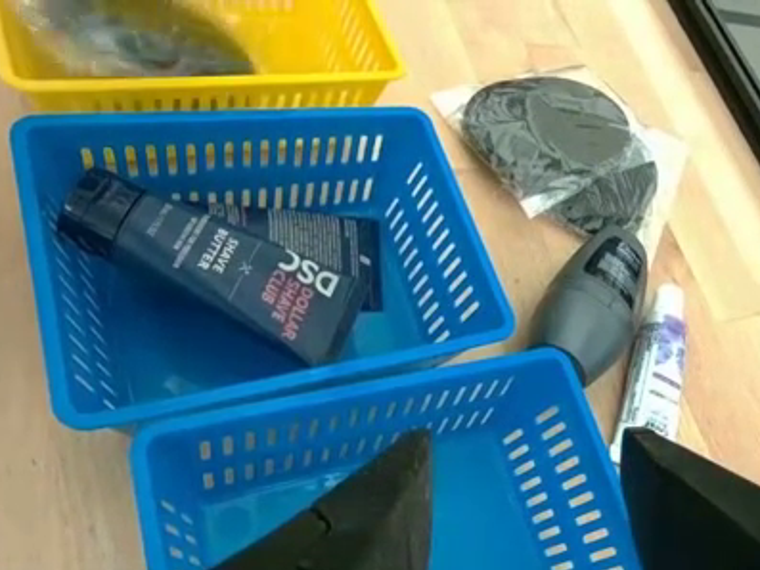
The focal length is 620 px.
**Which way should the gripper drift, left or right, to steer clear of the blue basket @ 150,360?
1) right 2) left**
1) right

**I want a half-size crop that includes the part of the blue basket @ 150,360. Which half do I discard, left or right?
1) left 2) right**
2) right

